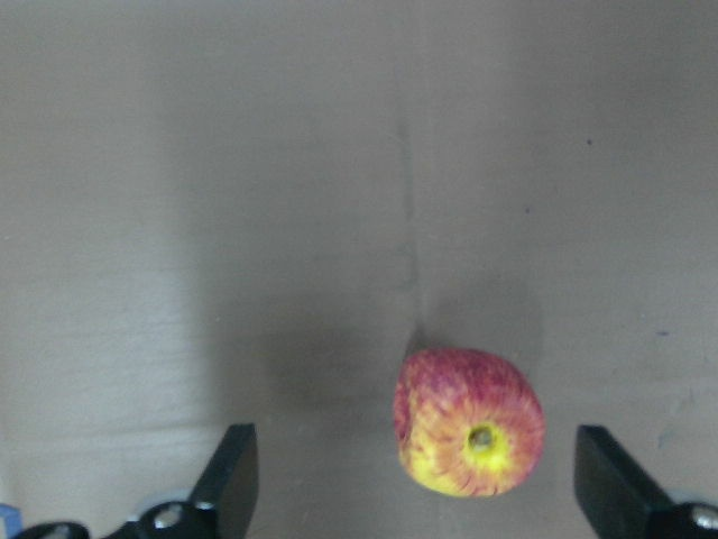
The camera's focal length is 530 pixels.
Q: What's the length of the vector from the spot at (664, 100) to the spot at (33, 404)? Use centimeters.
A: Roughly 36.5 centimetres
Q: What's the length of the vector from the spot at (401, 33) to the spot at (241, 503)? Use centimeters.
A: Roughly 22.0 centimetres
Q: What's the length of the vector from the spot at (265, 444) to the spot at (678, 257)? Use centimeters.
A: Roughly 24.4 centimetres
Q: Is the spot at (664, 100) set back farther from the camera than the spot at (466, 447)? (yes/no)
A: Yes
Q: What's the camera's distance to the spot at (241, 503)? Use centimeters.
A: Roughly 12.7 centimetres
Q: Camera-to-spot at (678, 257) range? Use centimeters.
A: Roughly 28.1 centimetres
Q: Compute the depth of the spot at (33, 404) in camera coordinates. Use centimeters.
A: Roughly 27.5 centimetres
Q: What depth does the camera see the spot at (401, 33) at? Use centimeters.
A: Roughly 25.6 centimetres
